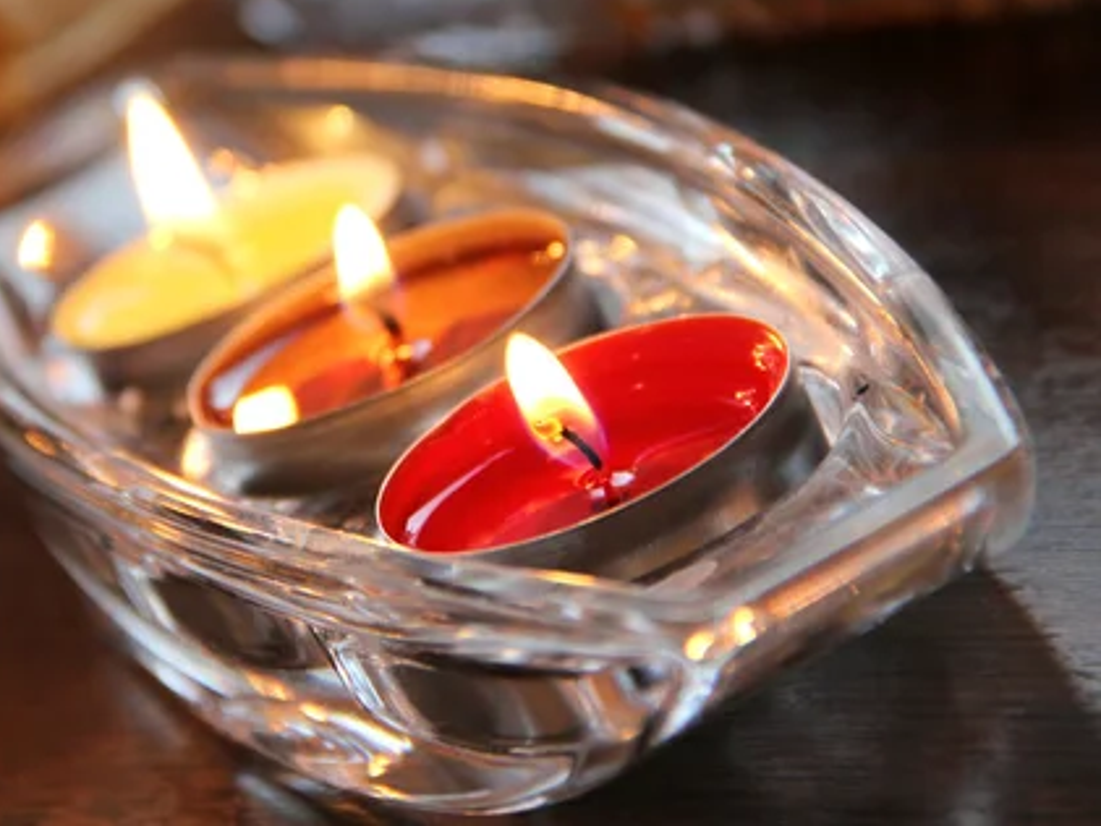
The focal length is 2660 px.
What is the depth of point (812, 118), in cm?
29.6
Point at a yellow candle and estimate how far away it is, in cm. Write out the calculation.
Location: (210, 236)
Edges: (56, 309), (383, 158)
Size in the image = √((383 - 56)² + (309 - 158)²) = 360 px
True size ≈ 3.8 cm
Distance = focal length · true size / size in the image = 2660 · 3.8 / 360 = 28.1 cm
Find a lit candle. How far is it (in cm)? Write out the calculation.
Location: (608, 448)
Edges: (377, 516), (806, 401)
Size in the image = √((806 - 377)² + (516 - 401)²) = 444 px
True size ≈ 3.7 cm
Distance = focal length · true size / size in the image = 2660 · 3.7 / 444 = 22.2 cm
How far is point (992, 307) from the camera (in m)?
0.253
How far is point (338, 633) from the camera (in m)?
0.211
